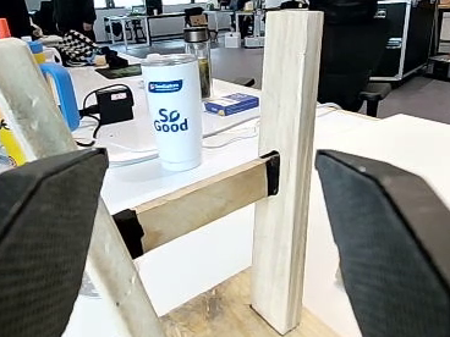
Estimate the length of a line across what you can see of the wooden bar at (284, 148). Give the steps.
Actual span ≈ 21.3 cm
Edges: (272, 325), (295, 11)
Span in pixels = √((295 − 272)² + (325 − 11)²) = 315 px
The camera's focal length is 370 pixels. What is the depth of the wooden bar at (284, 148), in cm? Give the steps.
Distance from the camera = focal length × actual span ÷ span in pixels = 370 × 21.3 ÷ 315 = 25.0 cm
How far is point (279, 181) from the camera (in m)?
0.249
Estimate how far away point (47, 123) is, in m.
0.150
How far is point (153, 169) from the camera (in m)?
0.581
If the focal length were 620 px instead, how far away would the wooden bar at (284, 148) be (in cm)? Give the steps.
Distance from the camera = focal length × actual span ÷ span in pixels = 620 × 21.3 ÷ 315 = 41.9 cm
